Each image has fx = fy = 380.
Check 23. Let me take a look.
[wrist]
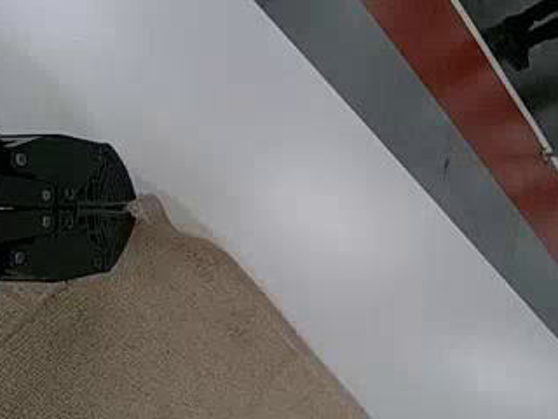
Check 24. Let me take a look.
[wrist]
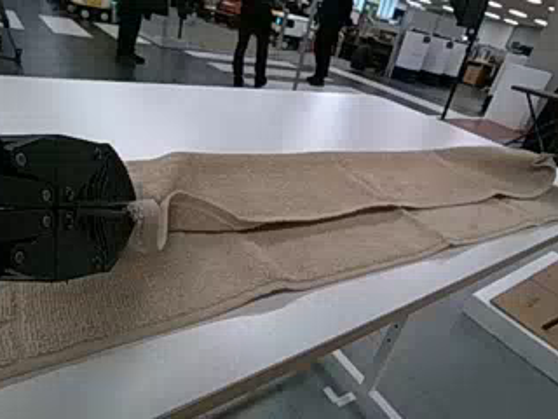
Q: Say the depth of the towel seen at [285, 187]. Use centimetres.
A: 39.3 cm.
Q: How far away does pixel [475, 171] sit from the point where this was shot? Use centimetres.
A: 57.5 cm.
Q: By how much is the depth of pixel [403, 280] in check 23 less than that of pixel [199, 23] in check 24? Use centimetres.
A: 632.8 cm.
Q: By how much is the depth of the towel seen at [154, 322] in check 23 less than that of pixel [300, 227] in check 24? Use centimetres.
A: 11.3 cm.
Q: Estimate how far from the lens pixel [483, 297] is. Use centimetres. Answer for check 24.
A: 155.7 cm.
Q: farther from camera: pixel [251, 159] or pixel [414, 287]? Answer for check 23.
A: Pixel [414, 287].
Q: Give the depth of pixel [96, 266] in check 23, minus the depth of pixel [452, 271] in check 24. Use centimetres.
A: -18.3 cm.
